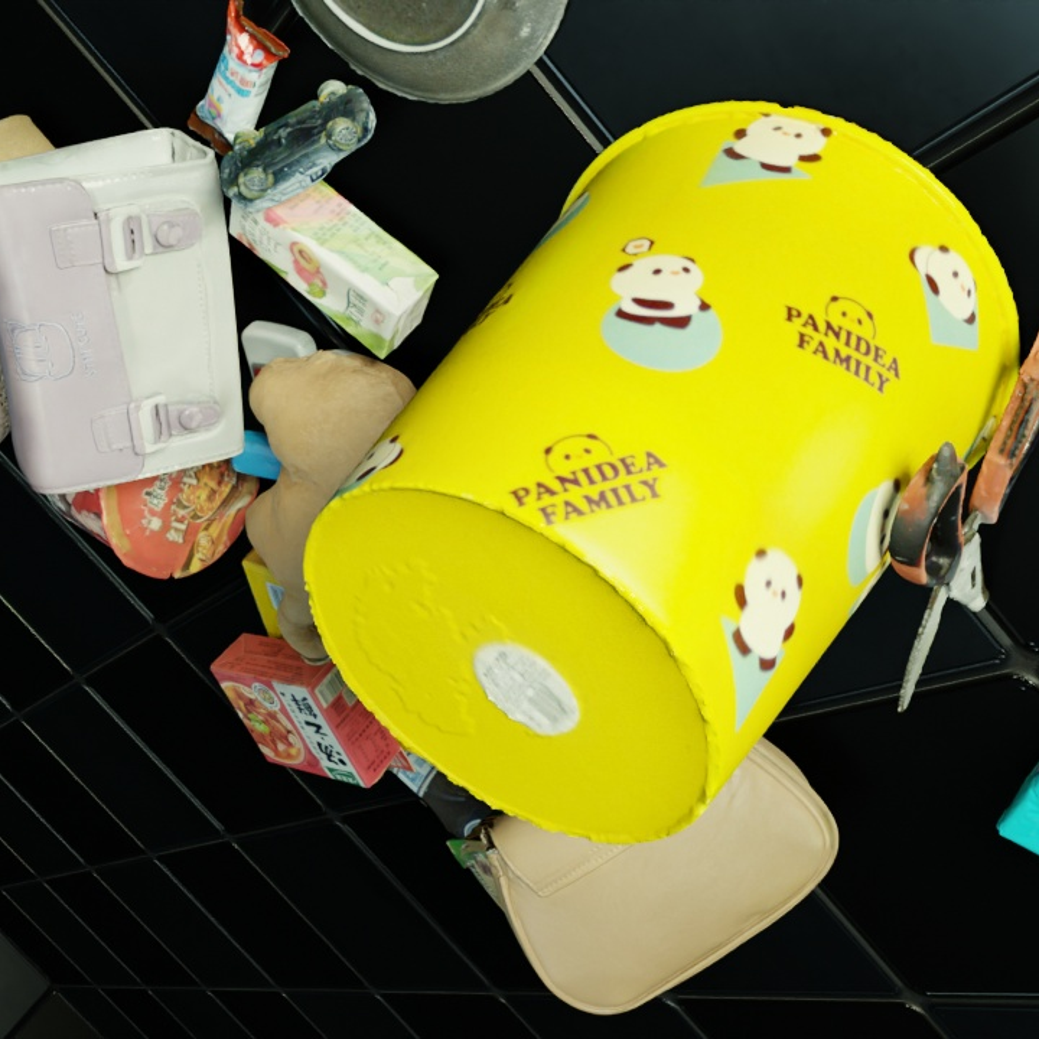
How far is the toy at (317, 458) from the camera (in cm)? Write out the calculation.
Edges: (377, 360), (285, 641)
Physical size ≈ 18.7 cm
Size in the image = √((377 − 285)² + (641 − 360)²) = 296 px
Focal length ≈ 1320 px
Depth = focal length × physical size / size in the image = 1320 × 18.7 / 296 = 83.4 cm
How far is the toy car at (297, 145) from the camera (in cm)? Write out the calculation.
Edges: (222, 190), (371, 103)
Physical size ≈ 9.1 cm
Size in the image = √((371 − 222)² + (190 − 103)²) = 173 px
Depth = focal length × physical size / size in the image = 1320 × 9.1 / 173 = 69.4 cm
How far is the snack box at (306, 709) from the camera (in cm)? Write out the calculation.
Edges: (241, 634), (369, 787)
Physical size ≈ 14.9 cm
Size in the image = √((369 − 241)² + (787 − 634)²) = 199 px
Depth = focal length × physical size / size in the image = 1320 × 14.9 / 199 = 98.8 cm
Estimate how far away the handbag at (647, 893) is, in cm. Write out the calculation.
Edges: (523, 951), (798, 767)
Physical size ≈ 20.7 cm
Size in the image = √((798 − 523)² + (951 − 767)²) = 331 px
Depth = focal length × physical size / size in the image = 1320 × 20.7 / 331 = 82.5 cm
